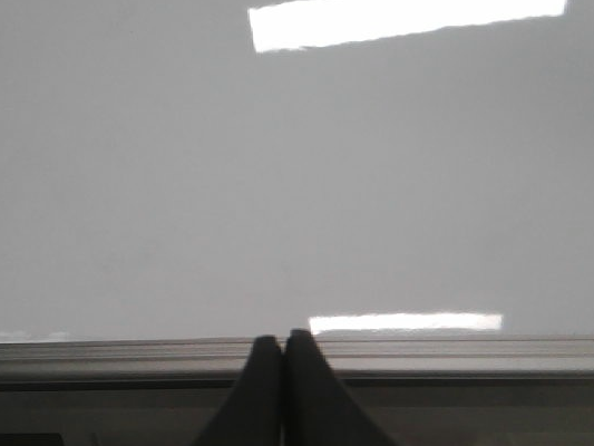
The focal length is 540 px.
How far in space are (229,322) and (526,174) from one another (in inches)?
7.00

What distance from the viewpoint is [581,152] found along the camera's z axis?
29.3 cm

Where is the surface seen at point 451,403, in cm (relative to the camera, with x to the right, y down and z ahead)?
(8.2, 9.5, 29.2)

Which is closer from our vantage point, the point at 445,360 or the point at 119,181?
the point at 445,360

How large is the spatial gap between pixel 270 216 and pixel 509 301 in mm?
133

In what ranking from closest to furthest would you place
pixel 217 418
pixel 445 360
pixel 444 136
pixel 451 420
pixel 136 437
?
pixel 217 418 < pixel 445 360 < pixel 444 136 < pixel 451 420 < pixel 136 437

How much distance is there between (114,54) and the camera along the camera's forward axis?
33.3cm

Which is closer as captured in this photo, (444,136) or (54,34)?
(444,136)

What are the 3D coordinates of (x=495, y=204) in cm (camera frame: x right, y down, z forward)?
(10.5, -1.0, 29.3)

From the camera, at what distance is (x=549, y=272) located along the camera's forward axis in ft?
0.933

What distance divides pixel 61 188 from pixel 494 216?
24.6cm

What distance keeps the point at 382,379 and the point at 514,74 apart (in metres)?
0.179

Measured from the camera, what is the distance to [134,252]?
0.310 meters

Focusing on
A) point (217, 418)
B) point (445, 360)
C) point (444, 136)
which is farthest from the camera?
point (444, 136)

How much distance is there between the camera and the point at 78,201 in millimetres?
319

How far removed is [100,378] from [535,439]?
0.259 meters

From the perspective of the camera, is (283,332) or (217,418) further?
(283,332)

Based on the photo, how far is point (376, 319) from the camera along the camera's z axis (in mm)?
289

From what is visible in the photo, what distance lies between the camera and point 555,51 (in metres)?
0.303

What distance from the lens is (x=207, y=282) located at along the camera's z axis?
0.302m

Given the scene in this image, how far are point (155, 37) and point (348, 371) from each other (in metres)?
0.226

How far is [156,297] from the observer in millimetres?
303

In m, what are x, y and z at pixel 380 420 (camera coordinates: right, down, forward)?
(0.051, 0.120, 0.334)
